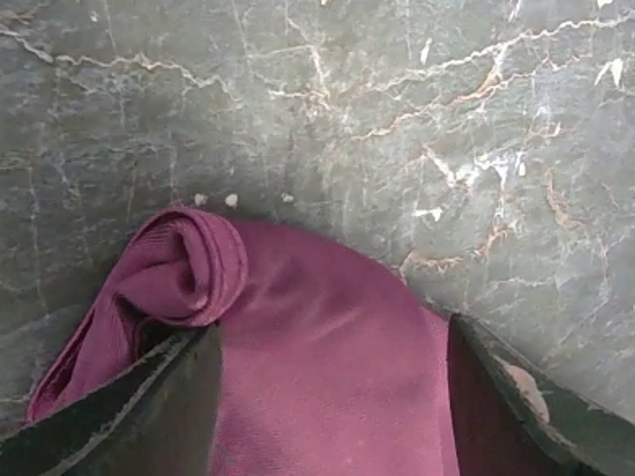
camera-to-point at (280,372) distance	15.8 cm
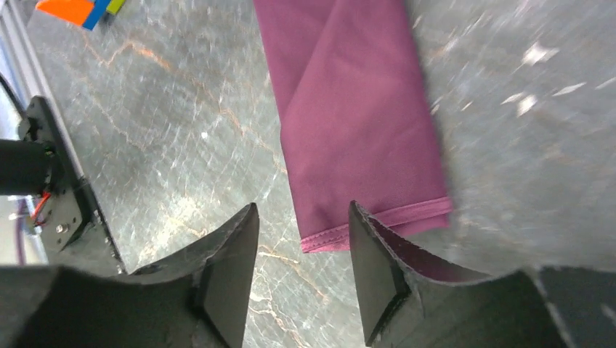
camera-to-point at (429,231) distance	17.2 cm
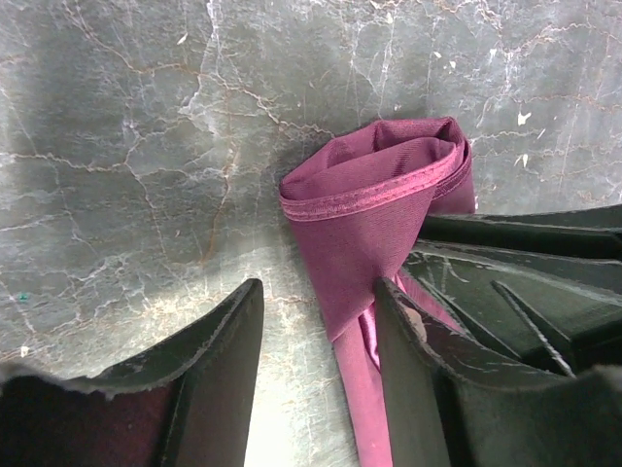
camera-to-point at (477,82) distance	19.2 cm
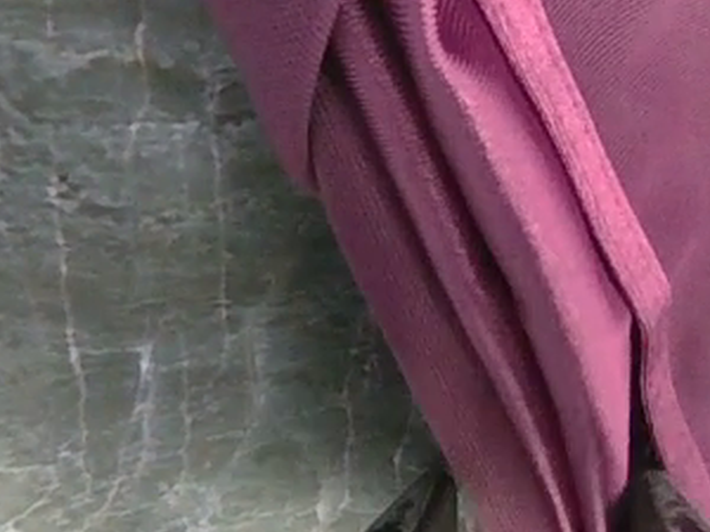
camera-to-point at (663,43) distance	12.5 cm
